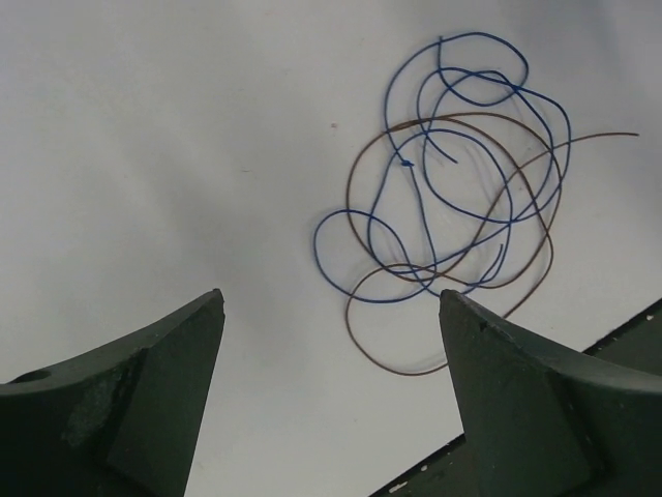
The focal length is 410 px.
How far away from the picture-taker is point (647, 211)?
0.306m

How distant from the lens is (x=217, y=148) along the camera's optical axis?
275 millimetres

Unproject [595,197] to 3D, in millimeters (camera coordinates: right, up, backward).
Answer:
(196, 41, -302)

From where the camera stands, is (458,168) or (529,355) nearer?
(529,355)

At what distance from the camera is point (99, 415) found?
0.072 m

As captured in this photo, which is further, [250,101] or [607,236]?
[607,236]

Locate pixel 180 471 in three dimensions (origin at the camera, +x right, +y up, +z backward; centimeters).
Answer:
(-4.2, -6.0, -10.9)

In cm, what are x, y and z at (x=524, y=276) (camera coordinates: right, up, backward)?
(14.3, -1.9, -30.2)

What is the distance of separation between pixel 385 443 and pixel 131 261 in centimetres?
22.8

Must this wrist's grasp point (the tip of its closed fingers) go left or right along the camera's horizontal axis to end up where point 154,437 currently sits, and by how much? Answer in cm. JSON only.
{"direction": "left", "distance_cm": 4.0}

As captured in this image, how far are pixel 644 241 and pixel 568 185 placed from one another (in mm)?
78

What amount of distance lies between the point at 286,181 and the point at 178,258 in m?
0.092

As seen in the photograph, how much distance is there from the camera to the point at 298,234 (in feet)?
0.936

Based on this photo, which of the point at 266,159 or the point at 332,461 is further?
the point at 332,461

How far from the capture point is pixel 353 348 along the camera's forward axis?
29.6cm

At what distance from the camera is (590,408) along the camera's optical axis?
0.206ft

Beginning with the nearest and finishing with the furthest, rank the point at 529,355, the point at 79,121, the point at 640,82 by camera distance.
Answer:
the point at 529,355
the point at 79,121
the point at 640,82

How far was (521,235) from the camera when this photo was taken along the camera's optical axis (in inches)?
11.78

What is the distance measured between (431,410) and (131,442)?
26.4cm

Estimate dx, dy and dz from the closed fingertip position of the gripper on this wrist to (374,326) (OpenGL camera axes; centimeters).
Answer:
(3.1, -3.7, -14.7)

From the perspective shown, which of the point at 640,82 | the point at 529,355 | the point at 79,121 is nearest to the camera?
the point at 529,355

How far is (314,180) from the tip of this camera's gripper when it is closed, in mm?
150

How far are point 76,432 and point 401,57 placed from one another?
28.5cm

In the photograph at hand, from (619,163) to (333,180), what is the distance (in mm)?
216

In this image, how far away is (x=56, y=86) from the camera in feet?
0.863

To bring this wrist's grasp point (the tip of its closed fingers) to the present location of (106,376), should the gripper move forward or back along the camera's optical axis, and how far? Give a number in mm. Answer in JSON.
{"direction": "back", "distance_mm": 74}

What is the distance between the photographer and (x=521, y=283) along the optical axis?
0.993 feet
